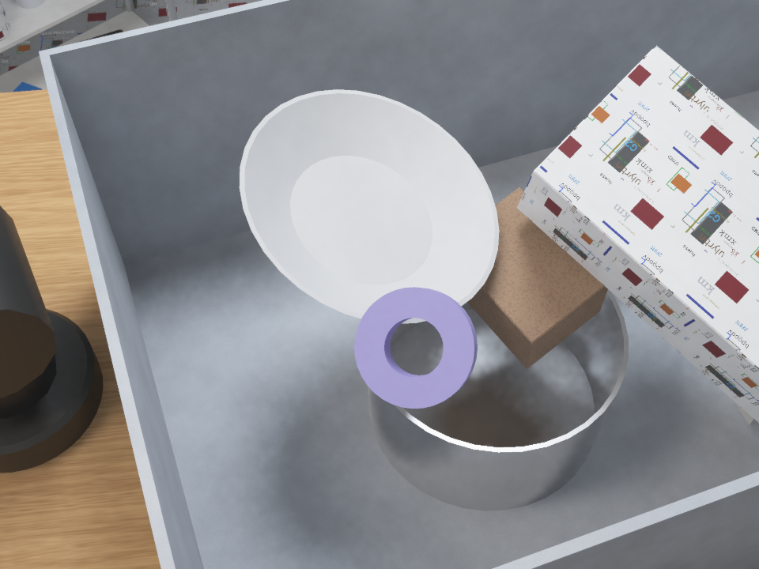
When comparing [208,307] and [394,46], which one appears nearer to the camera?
[394,46]

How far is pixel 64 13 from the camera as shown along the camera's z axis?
178.1 centimetres

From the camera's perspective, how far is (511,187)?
32.54 inches

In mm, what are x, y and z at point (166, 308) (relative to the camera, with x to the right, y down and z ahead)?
(-165, 19, 755)

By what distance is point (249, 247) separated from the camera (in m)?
0.789

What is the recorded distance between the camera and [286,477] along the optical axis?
673mm

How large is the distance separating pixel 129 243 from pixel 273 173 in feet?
0.719

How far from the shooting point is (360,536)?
64.9cm

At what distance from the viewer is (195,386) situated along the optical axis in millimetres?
715

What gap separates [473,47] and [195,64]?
20.9 centimetres

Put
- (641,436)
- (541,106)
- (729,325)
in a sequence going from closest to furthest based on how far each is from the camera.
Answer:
1. (729,325)
2. (641,436)
3. (541,106)

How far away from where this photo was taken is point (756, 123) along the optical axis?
0.870 metres

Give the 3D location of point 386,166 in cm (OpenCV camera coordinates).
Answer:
(0.4, -7.7, 63.3)

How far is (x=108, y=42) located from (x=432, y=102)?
0.838 feet

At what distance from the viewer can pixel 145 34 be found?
0.615 m

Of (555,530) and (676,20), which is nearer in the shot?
(555,530)

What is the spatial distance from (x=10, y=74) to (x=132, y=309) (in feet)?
4.857
